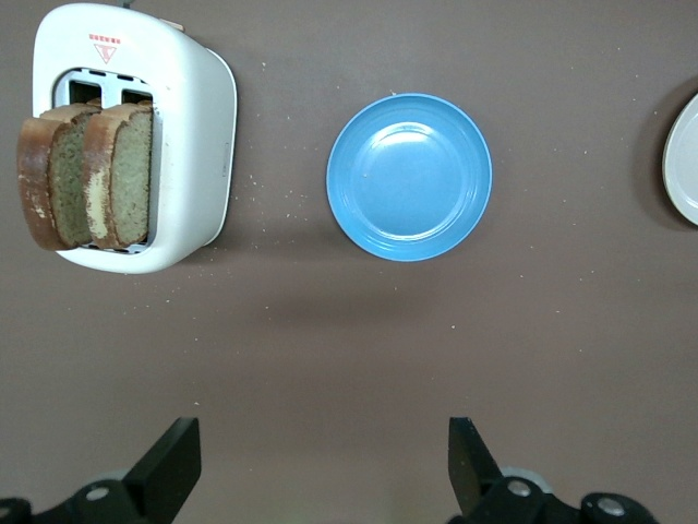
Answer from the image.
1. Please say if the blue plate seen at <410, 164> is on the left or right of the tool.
right
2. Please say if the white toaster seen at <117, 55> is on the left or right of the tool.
left
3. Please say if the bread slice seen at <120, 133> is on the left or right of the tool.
left
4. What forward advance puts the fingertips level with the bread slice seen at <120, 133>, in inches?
roughly 5.8 inches
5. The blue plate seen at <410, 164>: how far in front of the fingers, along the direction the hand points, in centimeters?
roughly 37.0 centimeters
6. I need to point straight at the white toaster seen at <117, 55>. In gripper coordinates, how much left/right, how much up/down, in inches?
left 7.0 inches and up 8.5 inches
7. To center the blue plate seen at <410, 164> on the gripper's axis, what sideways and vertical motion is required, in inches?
right 3.2 inches and up 6.1 inches
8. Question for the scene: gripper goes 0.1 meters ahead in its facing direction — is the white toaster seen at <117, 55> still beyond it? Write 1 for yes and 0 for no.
1
